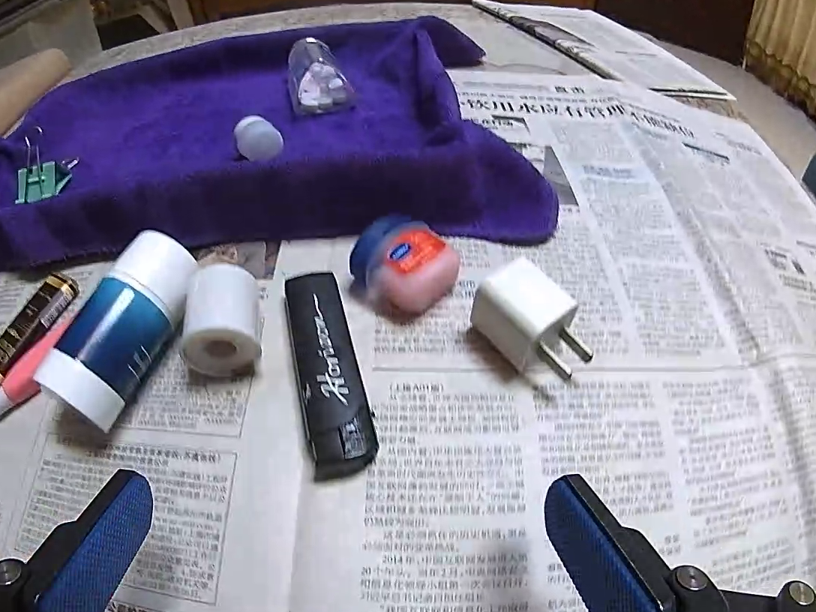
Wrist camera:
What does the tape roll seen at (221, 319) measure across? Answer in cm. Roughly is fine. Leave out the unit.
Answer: 3
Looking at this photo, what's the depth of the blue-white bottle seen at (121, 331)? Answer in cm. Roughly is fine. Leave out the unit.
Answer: 15
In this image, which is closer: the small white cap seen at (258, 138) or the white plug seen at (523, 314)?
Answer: white plug
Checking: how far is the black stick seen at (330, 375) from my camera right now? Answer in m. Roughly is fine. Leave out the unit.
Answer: 0.15
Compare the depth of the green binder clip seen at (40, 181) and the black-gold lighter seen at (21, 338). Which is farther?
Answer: green binder clip
